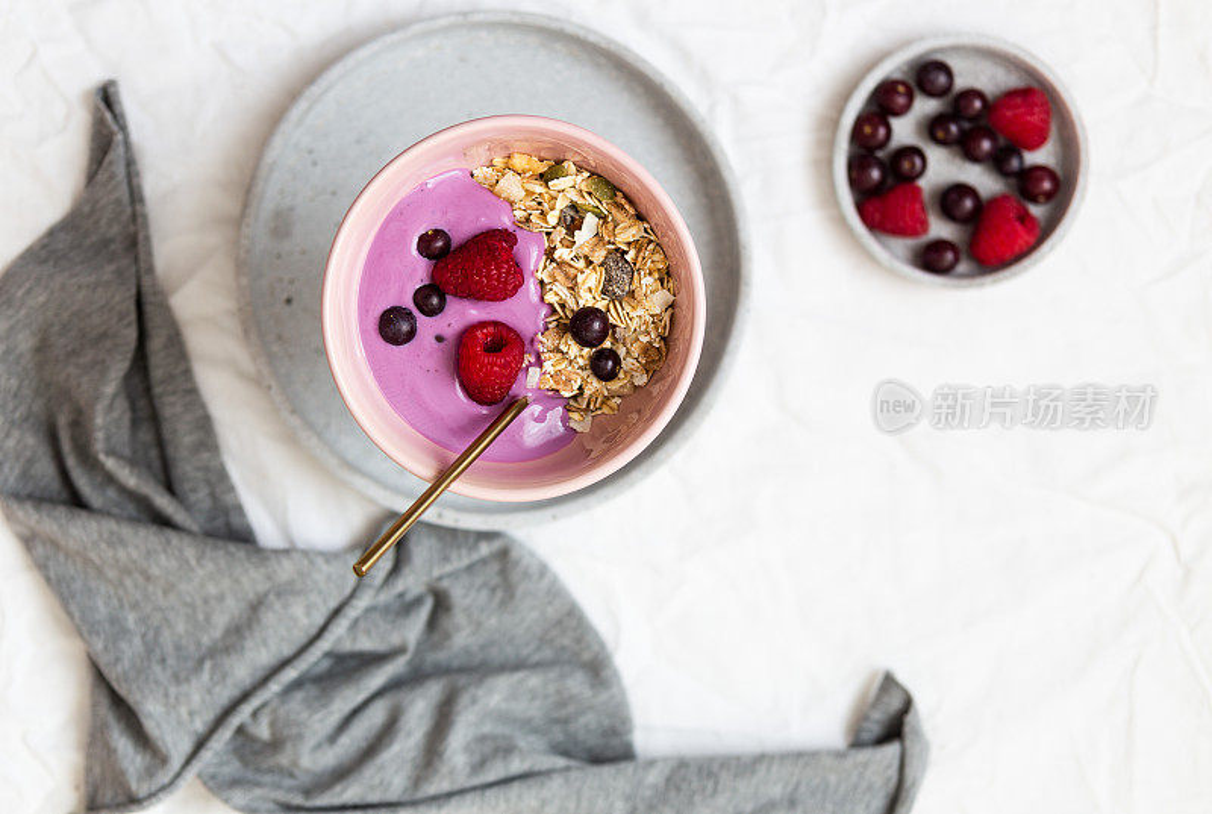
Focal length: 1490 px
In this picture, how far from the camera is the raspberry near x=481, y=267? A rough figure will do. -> 49 centimeters
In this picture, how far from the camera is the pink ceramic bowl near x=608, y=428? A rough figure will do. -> 52 centimeters
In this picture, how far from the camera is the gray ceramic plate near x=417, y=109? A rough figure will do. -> 54 centimeters
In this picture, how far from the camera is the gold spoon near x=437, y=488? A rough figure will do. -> 49 centimeters
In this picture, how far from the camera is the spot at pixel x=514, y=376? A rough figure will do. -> 51 centimeters
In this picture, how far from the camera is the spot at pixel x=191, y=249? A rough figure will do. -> 58 centimeters
